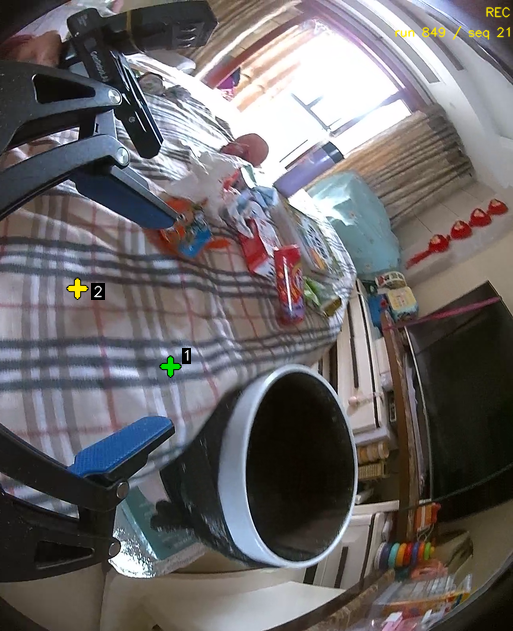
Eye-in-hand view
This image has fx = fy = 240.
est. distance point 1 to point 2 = 0.086 m
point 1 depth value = 0.159 m
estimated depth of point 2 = 0.136 m
